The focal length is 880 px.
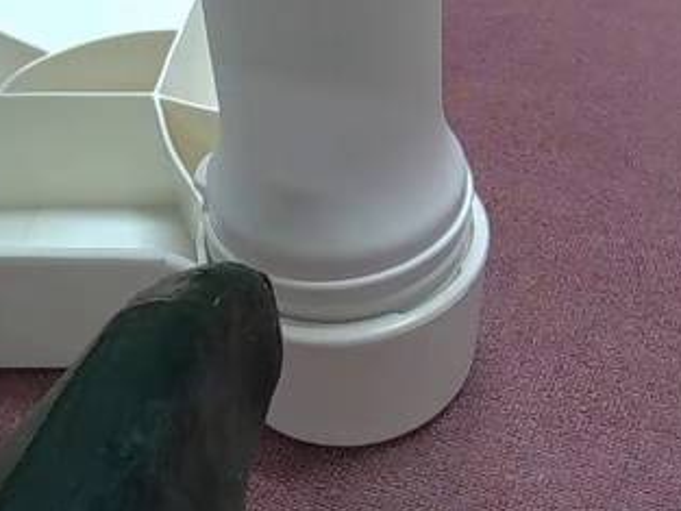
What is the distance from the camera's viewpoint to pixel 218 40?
14.7 centimetres

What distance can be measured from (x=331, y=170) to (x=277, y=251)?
0.020 meters

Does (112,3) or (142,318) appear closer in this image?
(142,318)

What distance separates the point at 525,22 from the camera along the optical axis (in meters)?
0.355

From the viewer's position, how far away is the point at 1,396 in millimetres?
223

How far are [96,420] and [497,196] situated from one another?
0.717 ft

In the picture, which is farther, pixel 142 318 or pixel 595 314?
pixel 595 314

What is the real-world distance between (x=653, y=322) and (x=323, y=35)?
139 millimetres

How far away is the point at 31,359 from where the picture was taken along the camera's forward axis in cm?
21.8

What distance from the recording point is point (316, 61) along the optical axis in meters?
0.141

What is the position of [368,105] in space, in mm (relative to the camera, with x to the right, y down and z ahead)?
(5, -26, 148)

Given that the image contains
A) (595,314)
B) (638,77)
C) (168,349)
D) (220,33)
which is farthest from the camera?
(638,77)

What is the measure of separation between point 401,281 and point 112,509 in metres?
0.110

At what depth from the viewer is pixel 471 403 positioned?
0.215m

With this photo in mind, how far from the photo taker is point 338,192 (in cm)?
15.7

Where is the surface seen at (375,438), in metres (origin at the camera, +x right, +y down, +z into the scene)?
(0.008, 0.040, 0.196)

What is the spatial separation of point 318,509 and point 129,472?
140 mm

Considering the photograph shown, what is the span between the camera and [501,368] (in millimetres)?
223

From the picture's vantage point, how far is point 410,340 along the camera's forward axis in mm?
175

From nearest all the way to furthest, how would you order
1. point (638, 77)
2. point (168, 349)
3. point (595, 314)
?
point (168, 349) → point (595, 314) → point (638, 77)

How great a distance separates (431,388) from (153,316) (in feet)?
0.384

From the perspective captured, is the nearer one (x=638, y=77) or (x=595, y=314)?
(x=595, y=314)

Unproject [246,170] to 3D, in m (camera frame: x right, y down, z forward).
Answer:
(-0.017, -0.016, 0.161)
